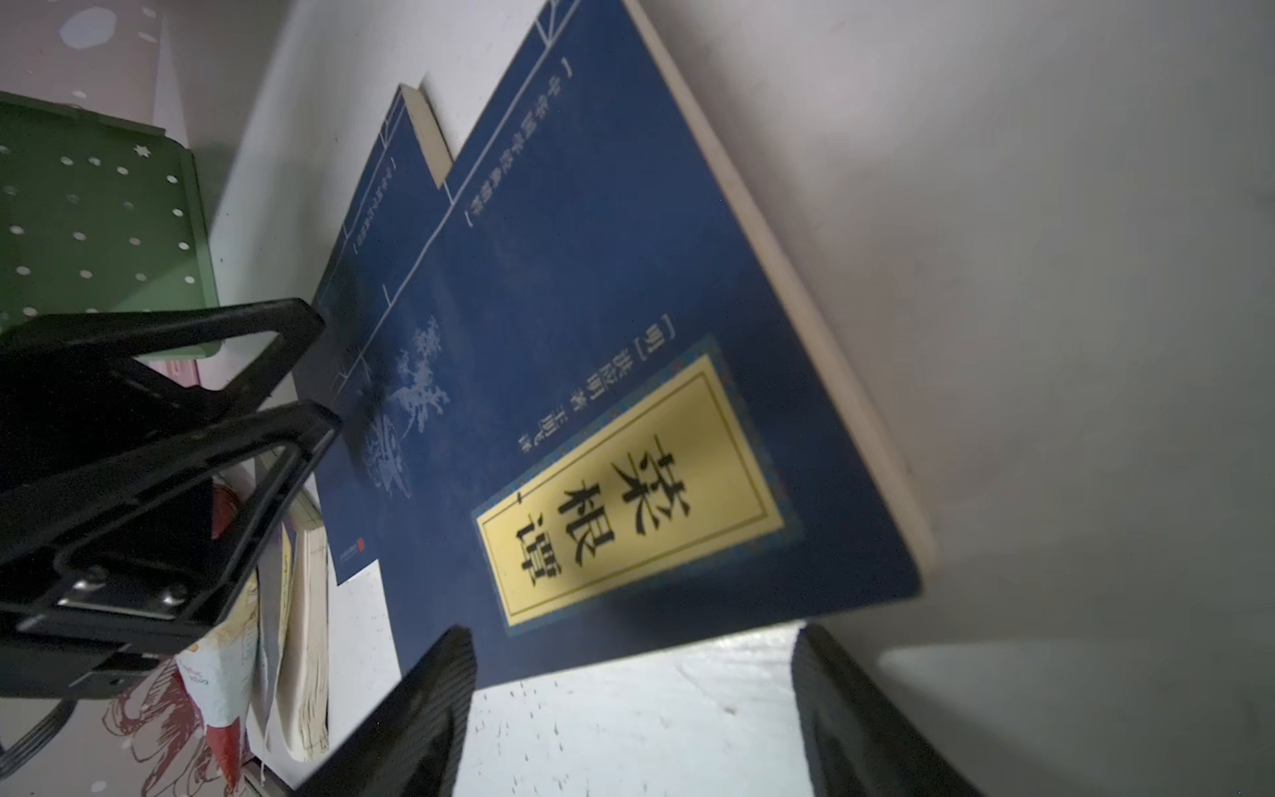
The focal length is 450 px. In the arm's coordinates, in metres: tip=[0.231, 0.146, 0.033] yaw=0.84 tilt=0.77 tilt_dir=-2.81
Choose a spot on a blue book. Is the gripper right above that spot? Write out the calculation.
Blue book: at (613, 471)
Where the gripper would land: (643, 643)
Error right in the picture ≈ -0.009 m
Error up in the picture ≈ 0.034 m
Picture right, in the arm's axes = (cos(yaw), sin(yaw)) = (cos(0.84), sin(0.84)) = (0.667, 0.745)
Picture up, in the arm's axes = (-sin(yaw), cos(yaw)) = (-0.745, 0.667)
Move = error right × picture right + error up × picture up = -0.009 × (0.667, 0.745) + 0.034 × (-0.745, 0.667) = (-0.031, 0.016) m
New position = tip + move = (0.231, 0.146) + (-0.031, 0.016) = (0.200, 0.162) m
Length of the move = √((-0.031)² + 0.016²) = 0.035 m
Lined up (within 0.02 m)? 0.035 ≥ 0.02, so no
